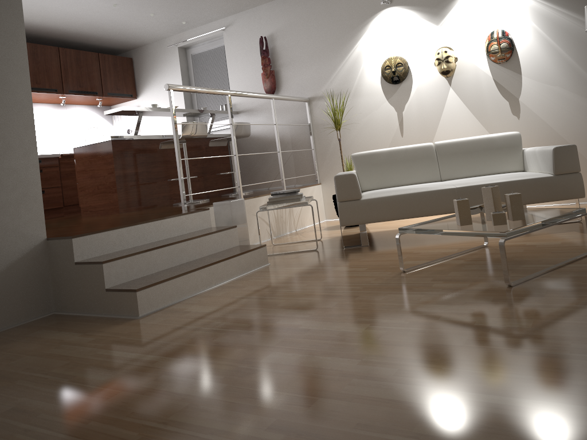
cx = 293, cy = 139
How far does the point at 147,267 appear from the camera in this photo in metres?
3.04

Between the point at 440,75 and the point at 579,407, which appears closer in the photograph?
the point at 579,407

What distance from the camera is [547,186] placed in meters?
3.62

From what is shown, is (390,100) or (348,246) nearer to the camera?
(348,246)

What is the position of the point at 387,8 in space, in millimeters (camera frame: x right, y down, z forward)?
(1037, -1454, 5552)

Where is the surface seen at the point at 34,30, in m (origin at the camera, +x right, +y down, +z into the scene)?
(-3.23, -1.36, 6.26)

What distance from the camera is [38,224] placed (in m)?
3.02

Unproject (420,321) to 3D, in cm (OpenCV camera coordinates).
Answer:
(51, 73, 200)

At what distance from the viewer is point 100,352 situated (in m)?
2.16

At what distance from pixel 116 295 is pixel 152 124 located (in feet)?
16.5

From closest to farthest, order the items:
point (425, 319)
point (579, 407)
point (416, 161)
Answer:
point (579, 407)
point (425, 319)
point (416, 161)

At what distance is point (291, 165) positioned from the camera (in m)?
6.25

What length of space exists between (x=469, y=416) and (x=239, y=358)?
89 cm

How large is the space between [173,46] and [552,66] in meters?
4.93

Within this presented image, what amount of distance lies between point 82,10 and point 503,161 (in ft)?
15.7

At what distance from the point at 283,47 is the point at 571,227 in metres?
3.86

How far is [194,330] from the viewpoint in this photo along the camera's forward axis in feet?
7.52

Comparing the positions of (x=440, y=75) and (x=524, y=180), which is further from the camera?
(x=440, y=75)

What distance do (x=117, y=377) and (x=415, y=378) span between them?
3.52 feet

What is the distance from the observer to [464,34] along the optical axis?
16.8 ft

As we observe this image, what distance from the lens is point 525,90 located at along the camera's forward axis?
15.9ft

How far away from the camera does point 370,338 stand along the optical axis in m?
1.89

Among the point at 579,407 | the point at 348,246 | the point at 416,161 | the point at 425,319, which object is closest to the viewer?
the point at 579,407
